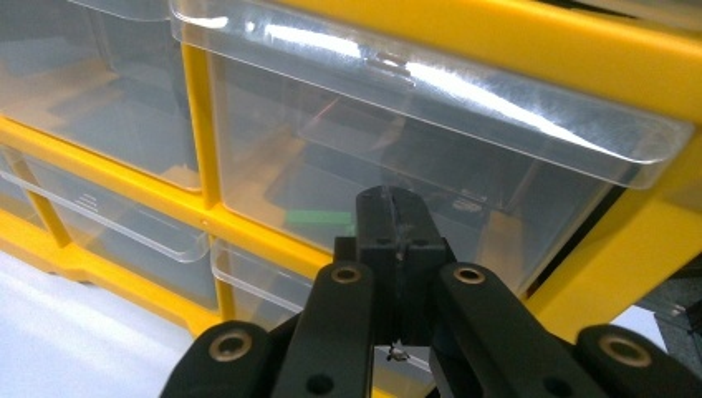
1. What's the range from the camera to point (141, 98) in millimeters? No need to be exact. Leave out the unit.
126
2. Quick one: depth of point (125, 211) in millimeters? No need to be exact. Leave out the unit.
158
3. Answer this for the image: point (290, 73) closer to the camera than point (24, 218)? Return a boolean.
true
